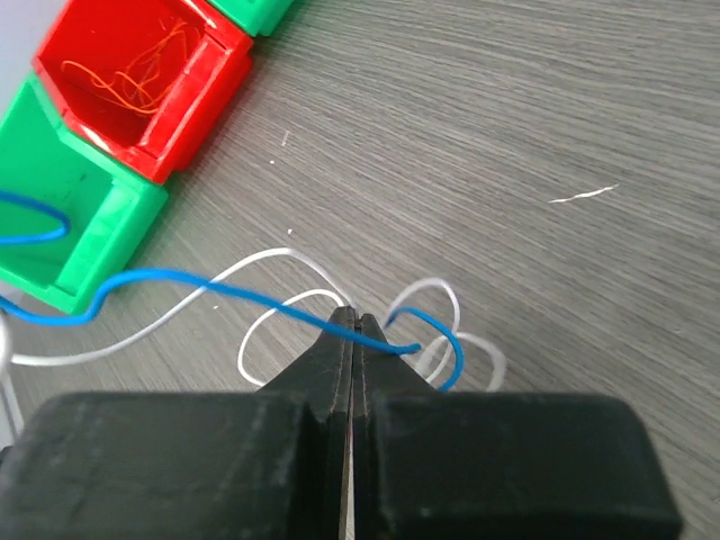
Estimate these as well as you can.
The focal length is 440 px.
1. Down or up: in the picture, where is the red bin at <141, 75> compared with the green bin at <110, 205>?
up
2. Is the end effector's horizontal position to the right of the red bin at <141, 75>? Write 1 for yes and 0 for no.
1
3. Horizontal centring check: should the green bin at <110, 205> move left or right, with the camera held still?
right
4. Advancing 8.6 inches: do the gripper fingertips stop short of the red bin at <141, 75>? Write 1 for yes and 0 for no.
1
